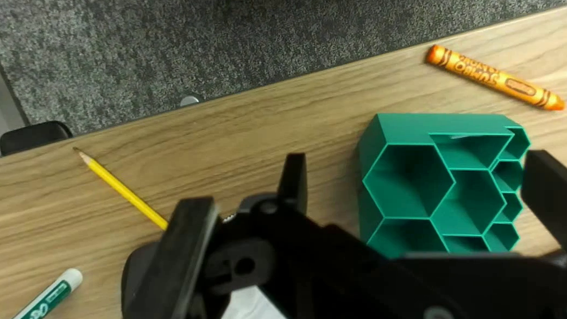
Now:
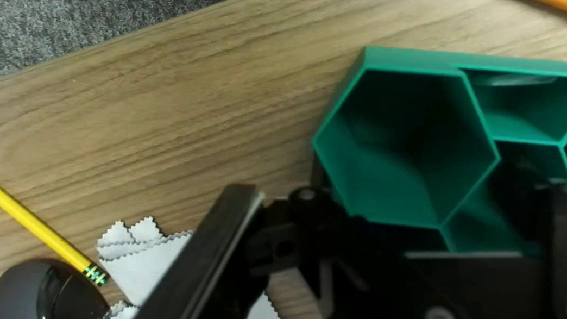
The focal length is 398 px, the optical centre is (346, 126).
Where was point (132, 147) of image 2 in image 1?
[229, 166]
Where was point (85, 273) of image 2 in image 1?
hidden
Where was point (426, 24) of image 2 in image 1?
[423, 95]
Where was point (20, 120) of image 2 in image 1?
[154, 148]
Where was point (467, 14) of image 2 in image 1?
[447, 90]
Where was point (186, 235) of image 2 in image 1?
hidden
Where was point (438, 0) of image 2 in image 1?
[430, 82]
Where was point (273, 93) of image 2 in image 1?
[326, 134]
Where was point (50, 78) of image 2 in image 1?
[179, 121]
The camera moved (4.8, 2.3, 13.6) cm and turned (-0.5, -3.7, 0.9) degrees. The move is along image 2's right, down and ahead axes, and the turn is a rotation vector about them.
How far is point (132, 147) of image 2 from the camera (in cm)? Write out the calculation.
Match in image 1: (229, 166)
Lens distortion: small
Without the rotation = (229, 166) rotated by (0.5, 3.7, -0.9) degrees = (257, 163)
Parallax in x = 257 - 132 = 125 px
Pixels from centre = 257 - 346 = -89 px
Depth = (focal length * move right - pixels from centre * move ahead) / parallax = (398 * 4.8 - (-89) * 13.6) / 125 = (1910.4 - (-1210.4)) / 125 = 3120.8 / 125 = 25.0 cm
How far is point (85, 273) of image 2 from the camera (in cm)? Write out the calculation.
Match in image 1: hidden, so can't triangulate
Depth: about 26.8 cm
